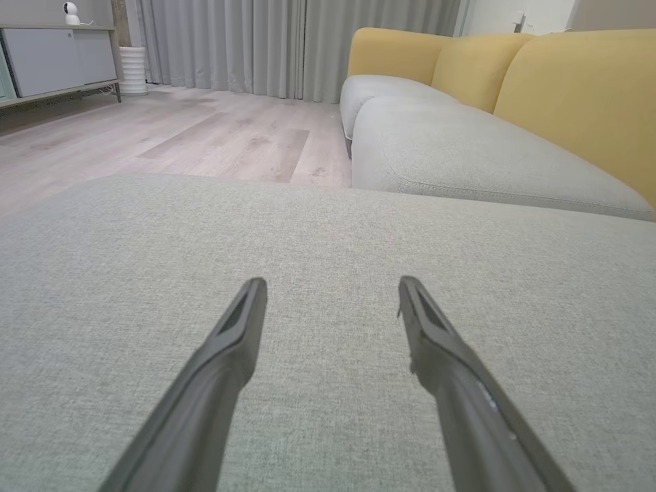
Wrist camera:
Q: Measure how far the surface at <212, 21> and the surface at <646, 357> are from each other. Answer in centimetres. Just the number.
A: 395.8
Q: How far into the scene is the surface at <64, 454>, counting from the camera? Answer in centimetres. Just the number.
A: 13.5
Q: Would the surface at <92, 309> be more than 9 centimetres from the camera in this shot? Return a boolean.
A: True
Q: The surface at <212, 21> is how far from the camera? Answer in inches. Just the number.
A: 126.9
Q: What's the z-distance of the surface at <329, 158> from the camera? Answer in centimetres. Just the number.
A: 179.3
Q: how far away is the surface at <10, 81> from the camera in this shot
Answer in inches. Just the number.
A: 64.0
